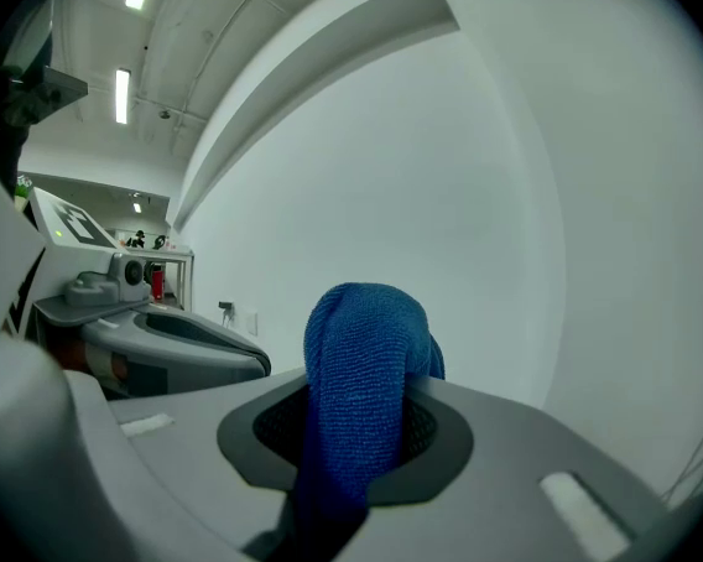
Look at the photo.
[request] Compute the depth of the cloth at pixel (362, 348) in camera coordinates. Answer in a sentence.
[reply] The camera is 2.9 in from the cloth at pixel (362, 348).
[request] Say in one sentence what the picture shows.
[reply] The picture shows a close-up, wide-angle view of a blue cloth at the opening of a grey device, with similar grey equipment to the left in a white-walled room.
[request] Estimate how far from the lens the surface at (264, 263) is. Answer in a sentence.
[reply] The depth is 27.3 in.
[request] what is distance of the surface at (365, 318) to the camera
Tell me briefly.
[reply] Looks like 3.2 in.
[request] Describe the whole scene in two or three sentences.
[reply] A wide-angle view shows a blue textured cloth draped at the dark opening of a grey device in the foreground, in front of a plain white wall. To the left is another piece of grey and white equipment with a black-and-white square marker on it. Behind it, a shelf or table with various items stands under a white ceiling with bright light strips.
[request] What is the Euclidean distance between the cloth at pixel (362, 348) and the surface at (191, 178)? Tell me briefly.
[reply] Around 100.8 in.
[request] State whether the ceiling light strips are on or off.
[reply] They are on.
